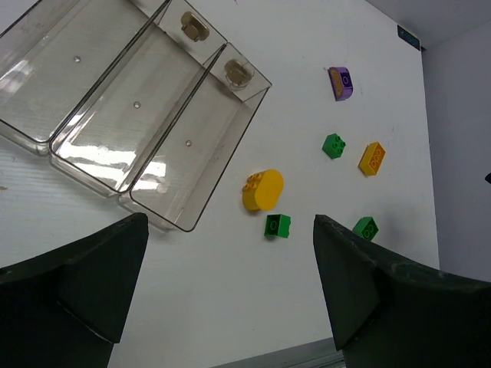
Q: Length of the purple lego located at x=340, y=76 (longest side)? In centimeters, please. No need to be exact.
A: About 6 centimeters.
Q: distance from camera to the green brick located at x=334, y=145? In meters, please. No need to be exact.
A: About 0.53 meters.
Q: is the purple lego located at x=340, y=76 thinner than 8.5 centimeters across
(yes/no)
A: Yes.
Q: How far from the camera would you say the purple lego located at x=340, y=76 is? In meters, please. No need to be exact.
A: About 0.56 meters.
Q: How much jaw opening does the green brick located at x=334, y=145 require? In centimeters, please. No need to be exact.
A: About 4 centimeters.
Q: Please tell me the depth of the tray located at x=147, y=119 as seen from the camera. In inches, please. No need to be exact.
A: About 15 inches.
